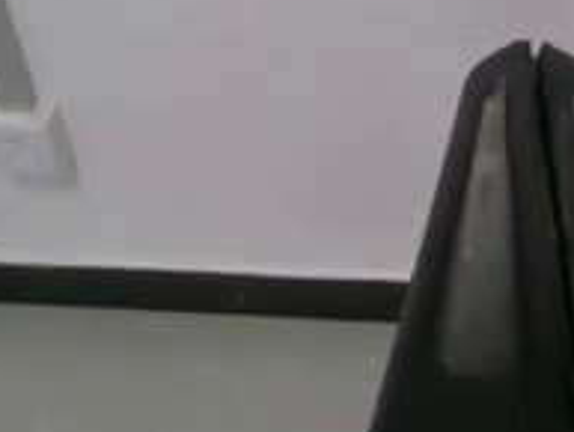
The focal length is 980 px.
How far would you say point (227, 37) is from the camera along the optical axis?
2.760ft

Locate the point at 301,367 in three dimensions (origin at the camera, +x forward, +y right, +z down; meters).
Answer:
(1.062, 0.019, 0.160)

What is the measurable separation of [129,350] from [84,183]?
0.203m

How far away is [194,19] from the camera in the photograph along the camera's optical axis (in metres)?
0.831

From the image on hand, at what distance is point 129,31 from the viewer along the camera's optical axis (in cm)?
85.3

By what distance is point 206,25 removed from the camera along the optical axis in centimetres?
83.4

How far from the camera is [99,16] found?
847 mm

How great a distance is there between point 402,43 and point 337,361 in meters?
0.390

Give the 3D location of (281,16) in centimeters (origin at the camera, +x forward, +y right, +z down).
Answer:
(81.7, -0.4, -16.8)

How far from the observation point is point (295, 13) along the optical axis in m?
0.812

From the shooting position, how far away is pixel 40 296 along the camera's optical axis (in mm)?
1126

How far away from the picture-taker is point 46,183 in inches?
39.60

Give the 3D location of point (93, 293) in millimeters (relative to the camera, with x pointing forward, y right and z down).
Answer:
(1109, -204, 81)

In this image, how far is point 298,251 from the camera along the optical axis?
1.030m
